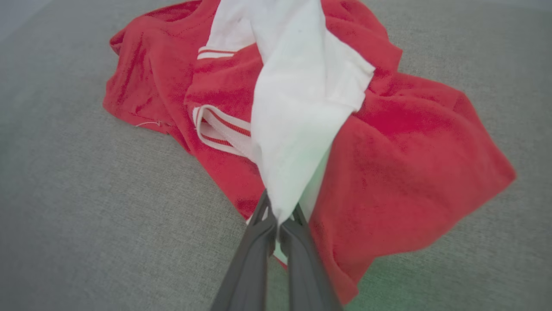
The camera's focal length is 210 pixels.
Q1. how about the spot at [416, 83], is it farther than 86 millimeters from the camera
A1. yes

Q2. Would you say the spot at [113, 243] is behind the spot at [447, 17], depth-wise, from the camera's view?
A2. no

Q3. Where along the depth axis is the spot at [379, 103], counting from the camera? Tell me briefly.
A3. The scene depth at the spot at [379, 103] is 101 millimeters.

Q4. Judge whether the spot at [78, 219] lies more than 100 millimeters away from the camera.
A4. yes

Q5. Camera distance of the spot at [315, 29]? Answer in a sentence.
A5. From the viewpoint of this photo, the spot at [315, 29] is 104 millimeters away.

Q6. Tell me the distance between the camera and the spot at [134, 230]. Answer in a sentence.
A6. Relative to the camera, the spot at [134, 230] sits at a depth of 141 millimeters.

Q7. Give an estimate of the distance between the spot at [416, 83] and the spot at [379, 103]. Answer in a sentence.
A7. The 3D distance between the spot at [416, 83] and the spot at [379, 103] comes to 30 millimeters.

